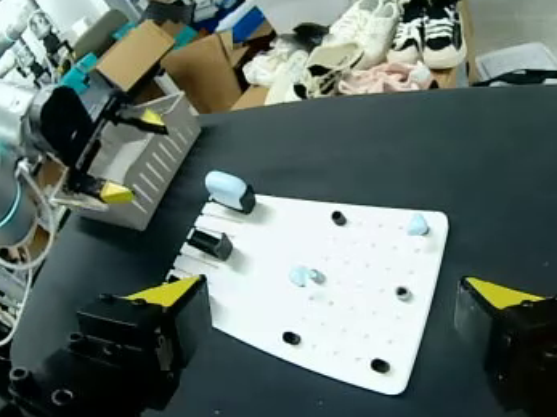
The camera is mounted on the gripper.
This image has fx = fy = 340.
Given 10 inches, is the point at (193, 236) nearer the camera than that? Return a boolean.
False
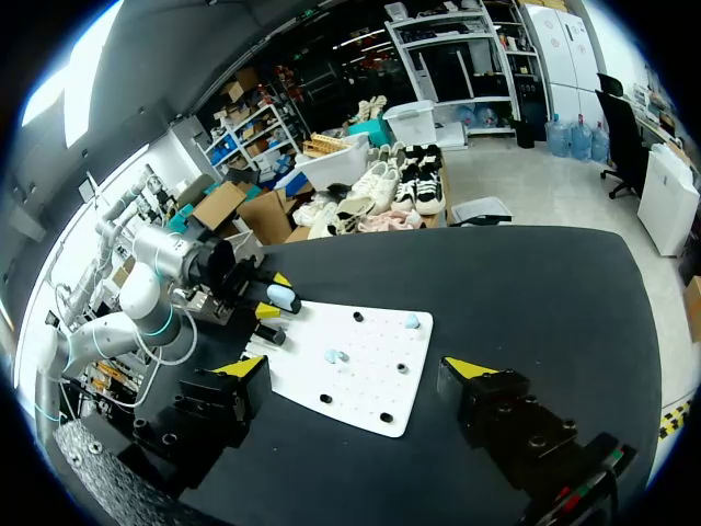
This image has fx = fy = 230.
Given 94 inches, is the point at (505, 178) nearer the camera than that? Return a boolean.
True
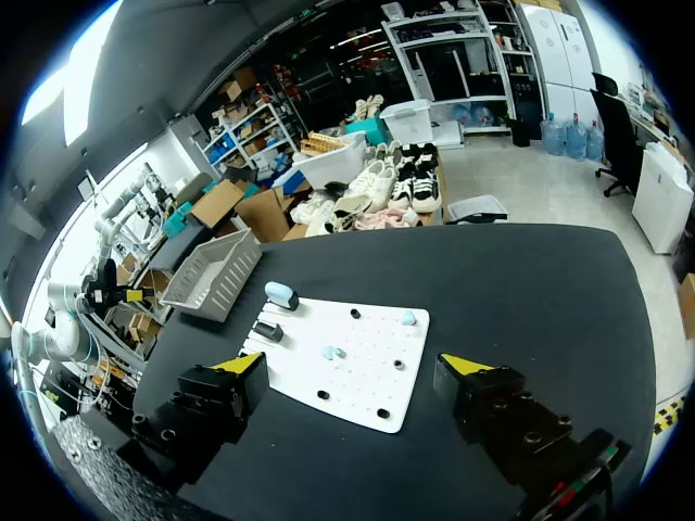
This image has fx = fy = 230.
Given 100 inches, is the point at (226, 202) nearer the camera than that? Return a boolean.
True
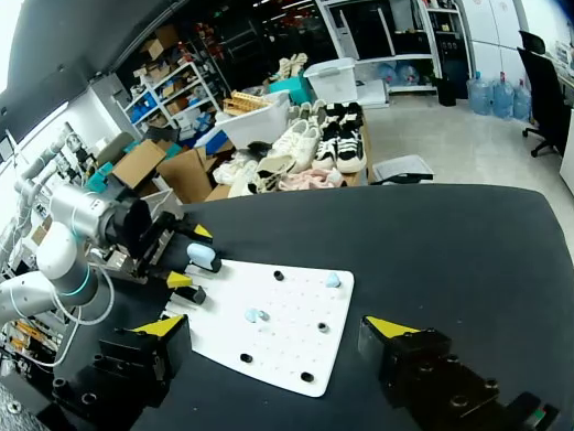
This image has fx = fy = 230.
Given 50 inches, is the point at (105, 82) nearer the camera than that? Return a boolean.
False
